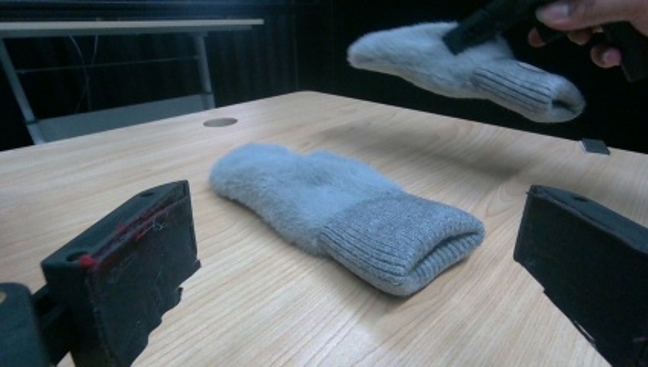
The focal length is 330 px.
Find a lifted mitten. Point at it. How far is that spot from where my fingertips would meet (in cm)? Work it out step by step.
Where the fingertips would meet: pixel (354, 202), depth ≈ 11.2 cm
Lifted mitten: pixel (459, 64), depth ≈ 28.2 cm
Forward = object depth - fingertip depth = 28.2 - 11.2 = 17.0 cm
Right of the fingertips ≈ 10.6 cm
Down from the fingertips ≈ -10.7 cm
Distance = √(forward² + right² + down²) = √(17.0² + 10.6² + (-10.7)²) = 22.7 cm
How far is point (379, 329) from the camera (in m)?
0.157
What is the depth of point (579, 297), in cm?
7.3
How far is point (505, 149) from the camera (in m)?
0.374
